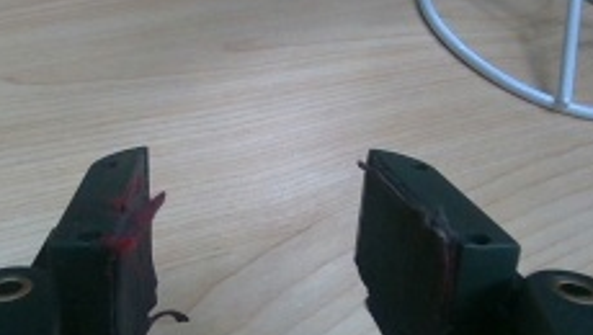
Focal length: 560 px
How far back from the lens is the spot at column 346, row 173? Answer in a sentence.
It's about 8 in away.
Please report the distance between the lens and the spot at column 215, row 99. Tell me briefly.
Estimated at 9 in.
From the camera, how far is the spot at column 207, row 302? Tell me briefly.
About 6 in from the camera.
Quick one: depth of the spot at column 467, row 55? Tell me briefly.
About 11 in from the camera.
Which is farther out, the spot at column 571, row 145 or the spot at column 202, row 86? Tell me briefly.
Probably the spot at column 571, row 145.
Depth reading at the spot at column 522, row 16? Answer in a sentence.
I'd estimate 13 in.
